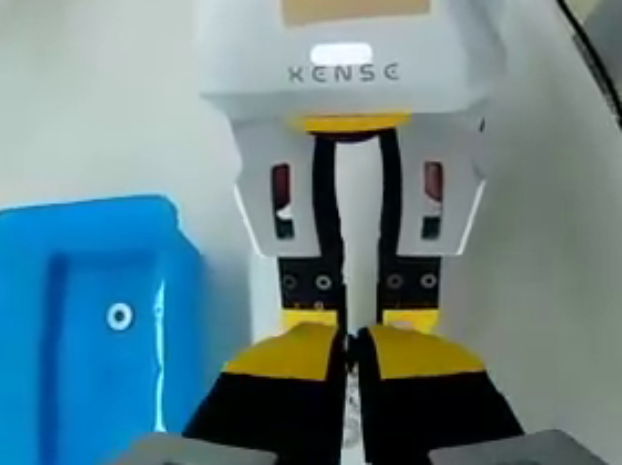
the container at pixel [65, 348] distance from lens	24.4 centimetres
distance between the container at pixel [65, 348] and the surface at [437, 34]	26.2 centimetres
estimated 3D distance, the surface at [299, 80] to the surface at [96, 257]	23.1 centimetres
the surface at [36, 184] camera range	29.9 centimetres
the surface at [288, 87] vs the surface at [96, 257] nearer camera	the surface at [288, 87]
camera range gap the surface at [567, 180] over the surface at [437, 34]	16.9 centimetres
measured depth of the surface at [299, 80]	7.5 centimetres
